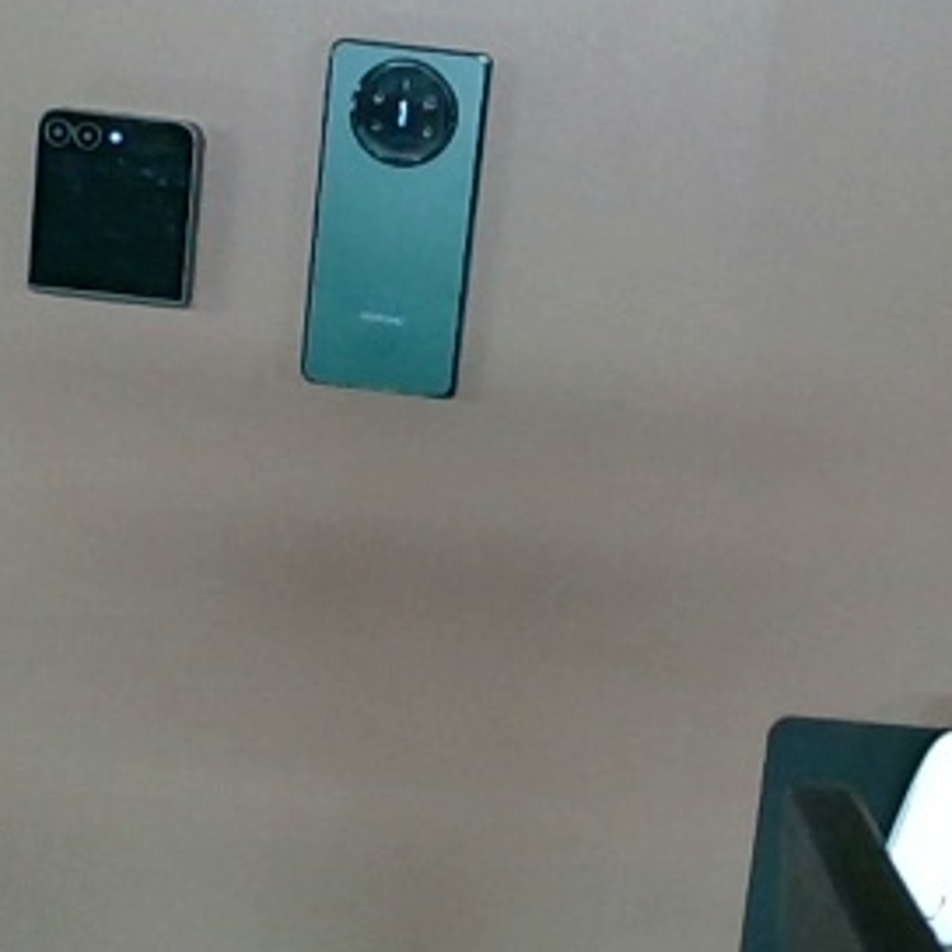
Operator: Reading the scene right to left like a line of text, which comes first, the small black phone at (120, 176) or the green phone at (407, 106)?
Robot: The green phone.
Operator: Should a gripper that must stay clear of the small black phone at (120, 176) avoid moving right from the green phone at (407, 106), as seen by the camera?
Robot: No.
